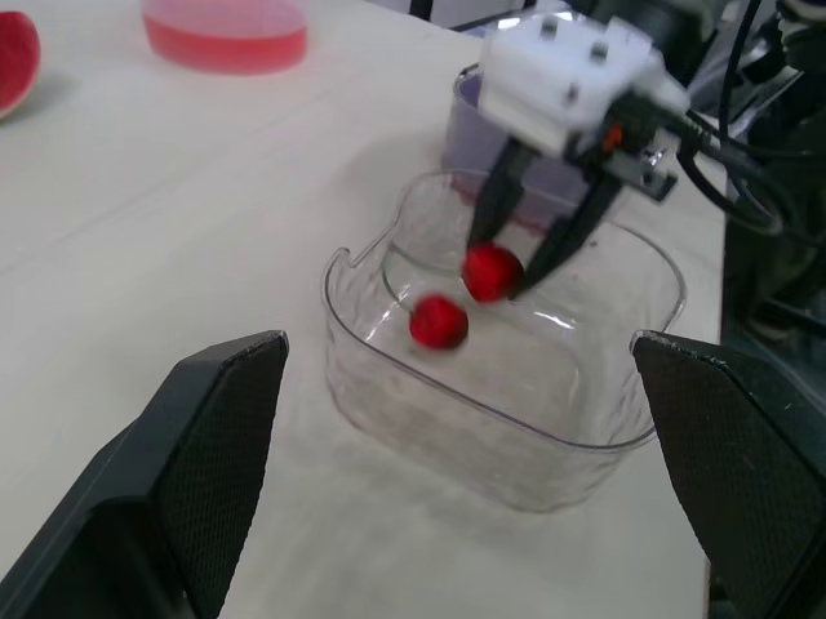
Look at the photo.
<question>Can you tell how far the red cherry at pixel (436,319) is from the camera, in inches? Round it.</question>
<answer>11 inches.</answer>
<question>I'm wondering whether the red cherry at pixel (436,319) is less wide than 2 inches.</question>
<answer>Yes.</answer>
